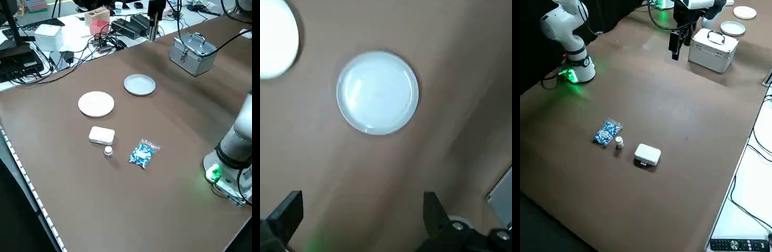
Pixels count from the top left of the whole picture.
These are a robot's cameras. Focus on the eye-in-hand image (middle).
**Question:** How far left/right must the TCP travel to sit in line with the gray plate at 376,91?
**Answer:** 6 millimetres right

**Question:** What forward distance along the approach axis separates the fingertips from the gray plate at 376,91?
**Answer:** 331 millimetres

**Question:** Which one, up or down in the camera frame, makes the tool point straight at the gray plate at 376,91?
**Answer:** Up

